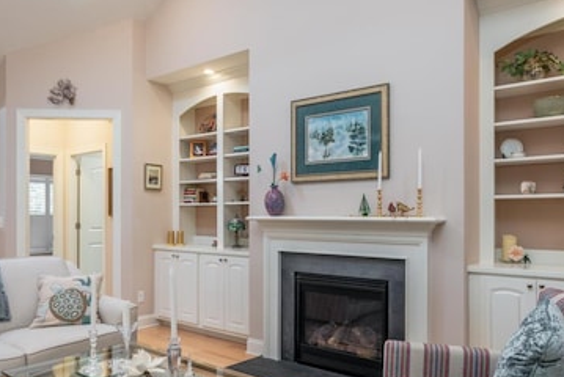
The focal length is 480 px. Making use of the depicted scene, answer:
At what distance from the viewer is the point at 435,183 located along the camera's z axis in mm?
3184

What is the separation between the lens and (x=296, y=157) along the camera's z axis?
384 centimetres

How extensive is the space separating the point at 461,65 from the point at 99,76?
11.6 feet

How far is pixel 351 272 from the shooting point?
137 inches

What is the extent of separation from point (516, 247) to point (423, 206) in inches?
26.1

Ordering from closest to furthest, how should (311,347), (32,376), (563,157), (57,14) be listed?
(32,376), (563,157), (311,347), (57,14)

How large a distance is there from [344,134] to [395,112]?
414 millimetres

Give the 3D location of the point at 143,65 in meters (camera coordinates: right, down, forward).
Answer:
(-1.44, -1.28, 4.97)

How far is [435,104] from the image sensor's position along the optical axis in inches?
126

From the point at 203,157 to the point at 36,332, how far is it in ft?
8.23

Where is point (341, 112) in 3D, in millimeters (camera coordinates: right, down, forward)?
(448, -572, 3624)

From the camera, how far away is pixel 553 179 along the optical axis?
10.6ft

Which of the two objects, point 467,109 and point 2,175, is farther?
point 2,175

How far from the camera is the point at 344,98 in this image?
3.60 metres

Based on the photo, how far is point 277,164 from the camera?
398cm

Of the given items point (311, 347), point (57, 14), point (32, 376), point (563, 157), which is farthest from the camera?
point (57, 14)

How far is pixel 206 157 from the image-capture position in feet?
16.0

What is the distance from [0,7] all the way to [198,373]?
12.9ft

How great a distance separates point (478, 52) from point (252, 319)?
2.72m

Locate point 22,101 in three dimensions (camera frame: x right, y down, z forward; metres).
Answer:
(-2.63, -0.88, 4.79)

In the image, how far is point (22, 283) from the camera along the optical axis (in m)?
3.08

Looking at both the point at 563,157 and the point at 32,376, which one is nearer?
the point at 32,376

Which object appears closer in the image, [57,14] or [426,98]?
[426,98]
